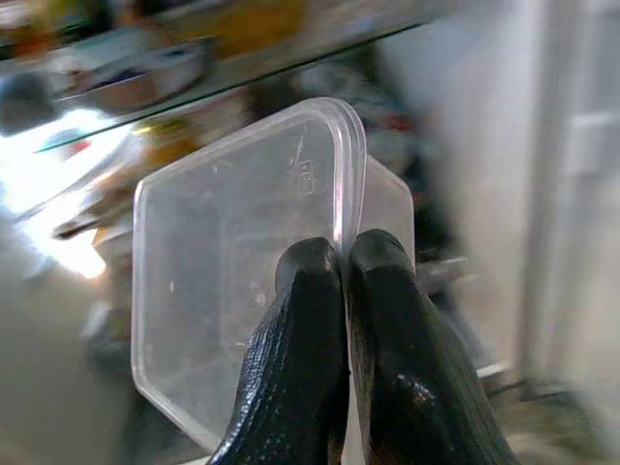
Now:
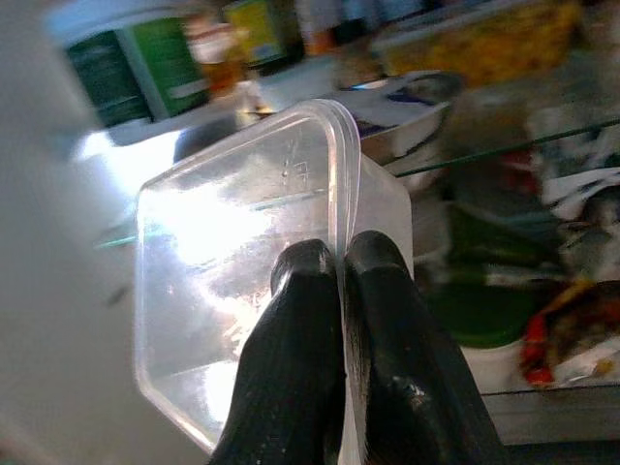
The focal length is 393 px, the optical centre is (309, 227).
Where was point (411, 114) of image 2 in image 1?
[178, 59]
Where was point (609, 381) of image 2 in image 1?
hidden
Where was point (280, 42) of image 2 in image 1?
[84, 11]
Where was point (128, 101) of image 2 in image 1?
out of view
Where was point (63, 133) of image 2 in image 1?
out of view
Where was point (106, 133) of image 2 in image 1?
out of view
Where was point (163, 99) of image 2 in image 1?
out of view
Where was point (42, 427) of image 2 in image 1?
out of view
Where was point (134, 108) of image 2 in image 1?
out of view
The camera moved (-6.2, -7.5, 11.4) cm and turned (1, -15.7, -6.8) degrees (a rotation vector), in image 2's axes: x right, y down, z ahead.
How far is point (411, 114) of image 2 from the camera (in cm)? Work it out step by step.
Same point in image 1: (178, 59)
Lens distortion: small
Corrected for the turn = (178, 59) rotated by (-1, 15.7, 6.8) degrees = (309, 67)
Shift in x = 309 - 411 = -102 px
Pixels from centre = 309 - 309 = 0 px
Depth = (focal length · move right - pixels from centre · move ahead) / shift = (393 · (-6.2) - 0 · 11.4) / (-102) = (-2436.6 - 0) / (-102) = -2436.6 / (-102) = 23.9 cm
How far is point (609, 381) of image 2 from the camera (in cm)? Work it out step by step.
Same point in image 1: hidden, so can't triangulate
Estimated depth ≈ 33.0 cm
